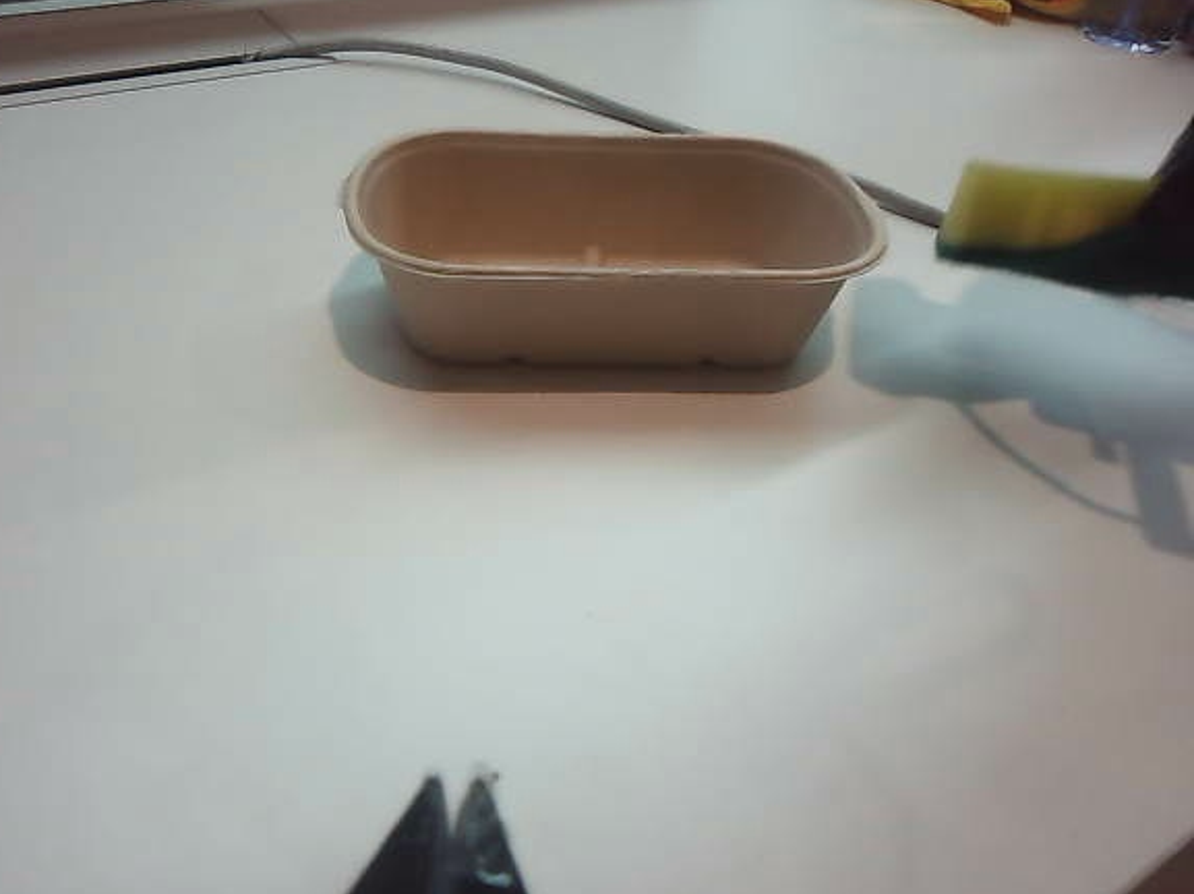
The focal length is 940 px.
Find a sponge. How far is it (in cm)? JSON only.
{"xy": [1050, 216], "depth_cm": 30.4}
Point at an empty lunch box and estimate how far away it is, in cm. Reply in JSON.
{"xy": [613, 245], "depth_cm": 38.4}
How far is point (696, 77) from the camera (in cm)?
56.1
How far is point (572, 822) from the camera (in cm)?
20.5
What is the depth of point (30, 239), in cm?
37.8
